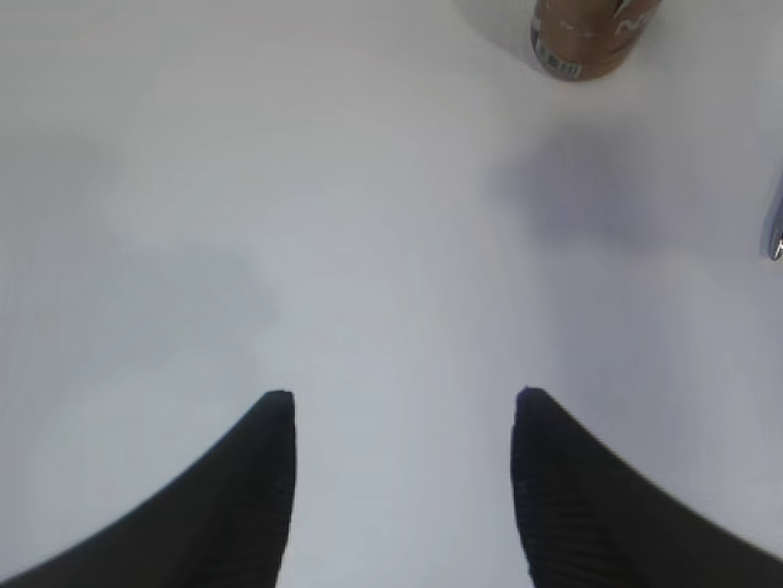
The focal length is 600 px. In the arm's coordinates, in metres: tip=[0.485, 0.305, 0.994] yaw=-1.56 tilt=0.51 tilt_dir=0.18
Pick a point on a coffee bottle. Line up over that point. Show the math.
Coffee bottle: at (592, 31)
Where the gripper would land: (433, 384)
Gap right in the picture ~ 0.078 m
Gap up in the picture ~ 0.172 m
Picture right, in the arm's axes = (cos(yaw), sin(yaw)) = (cos(-1.56), sin(-1.56)) = (0.011, -1.000)
Picture up, in the arm's axes = (-sin(yaw), cos(yaw)) = (1.000, 0.011)
Move = gap right * picture right + gap up * picture up = 0.078 * (0.011, -1.000) + 0.172 * (1.000, 0.011) = (0.173, -0.076) m
Goal = tip + move = (0.485, 0.305) + (0.173, -0.076) = (0.658, 0.229) m
Distance to move = sqrt(0.173**2 + (-0.076)**2) = 0.189 m
Lined up before moving (within 0.02 m)? 0.189 >= 0.02, so no
